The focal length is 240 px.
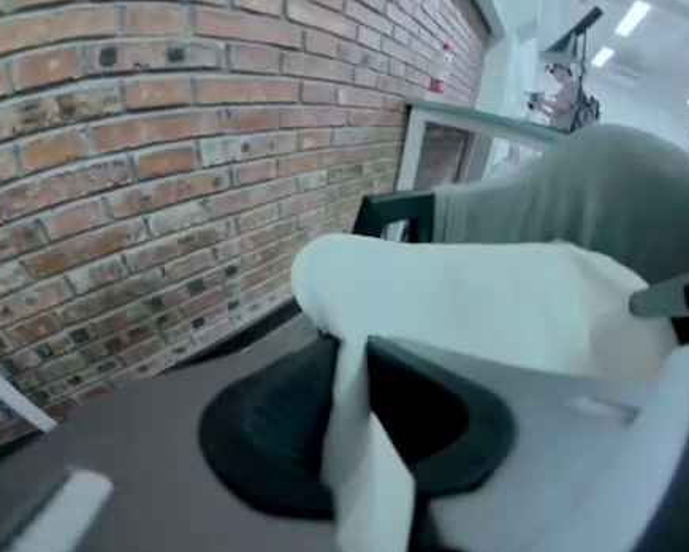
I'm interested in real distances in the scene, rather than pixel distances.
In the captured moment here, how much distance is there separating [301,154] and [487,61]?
6.053 ft

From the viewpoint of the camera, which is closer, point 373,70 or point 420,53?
point 373,70

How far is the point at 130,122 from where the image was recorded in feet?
0.804

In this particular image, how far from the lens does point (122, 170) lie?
278mm

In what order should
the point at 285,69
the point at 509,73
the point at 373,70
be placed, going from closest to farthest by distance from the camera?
the point at 285,69
the point at 373,70
the point at 509,73

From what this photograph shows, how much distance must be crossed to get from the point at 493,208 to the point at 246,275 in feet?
1.911

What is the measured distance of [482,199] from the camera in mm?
294

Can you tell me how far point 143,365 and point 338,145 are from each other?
794mm

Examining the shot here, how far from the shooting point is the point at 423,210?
0.285 m

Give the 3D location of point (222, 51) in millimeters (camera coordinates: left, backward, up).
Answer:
(219, -270, 376)

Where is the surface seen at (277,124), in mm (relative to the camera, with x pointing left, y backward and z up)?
(150, -443, 327)

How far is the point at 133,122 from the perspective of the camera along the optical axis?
0.817ft

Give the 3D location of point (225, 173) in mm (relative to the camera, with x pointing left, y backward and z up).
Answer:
(245, -424, 199)

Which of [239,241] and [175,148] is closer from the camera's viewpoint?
[175,148]

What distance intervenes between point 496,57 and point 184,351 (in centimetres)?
243.3

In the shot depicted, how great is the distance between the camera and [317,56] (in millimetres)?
399

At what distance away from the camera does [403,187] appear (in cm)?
98.1

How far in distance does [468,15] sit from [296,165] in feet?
4.490

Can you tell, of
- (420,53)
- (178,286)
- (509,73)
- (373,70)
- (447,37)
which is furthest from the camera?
(509,73)

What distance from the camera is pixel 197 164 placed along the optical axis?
370mm

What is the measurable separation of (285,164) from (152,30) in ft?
1.267

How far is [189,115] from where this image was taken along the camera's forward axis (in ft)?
1.003

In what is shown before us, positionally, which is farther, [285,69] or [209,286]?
[209,286]
